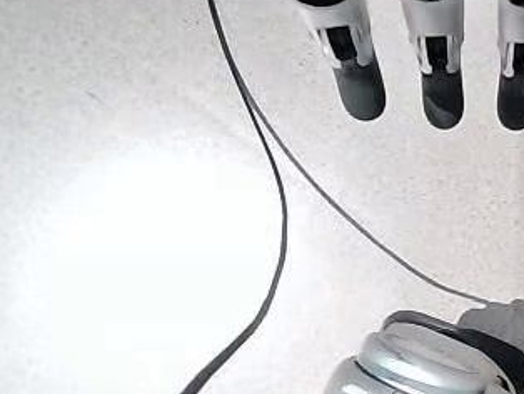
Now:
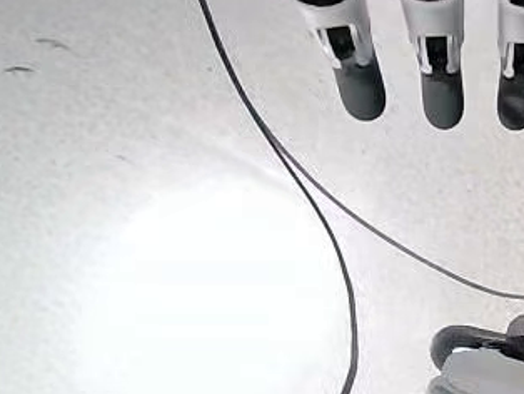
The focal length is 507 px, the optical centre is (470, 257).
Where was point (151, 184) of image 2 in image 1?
[118, 126]
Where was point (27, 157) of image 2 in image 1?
out of view
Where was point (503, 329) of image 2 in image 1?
[453, 320]
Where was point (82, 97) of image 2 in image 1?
[61, 29]
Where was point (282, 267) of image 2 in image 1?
[242, 229]
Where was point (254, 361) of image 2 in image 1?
[198, 319]
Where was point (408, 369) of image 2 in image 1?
[354, 347]
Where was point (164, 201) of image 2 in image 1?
[129, 145]
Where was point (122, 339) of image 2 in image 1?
[64, 279]
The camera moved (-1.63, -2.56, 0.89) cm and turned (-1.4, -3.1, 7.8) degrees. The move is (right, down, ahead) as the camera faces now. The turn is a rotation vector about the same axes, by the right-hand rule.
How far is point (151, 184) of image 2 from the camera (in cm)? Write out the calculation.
Match in image 1: (118, 126)
Lens distortion: too large to triangulate
Depth ≈ 61.9 cm
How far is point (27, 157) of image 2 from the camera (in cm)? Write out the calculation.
Match in image 1: out of view, so can't triangulate
Depth ≈ 62.0 cm
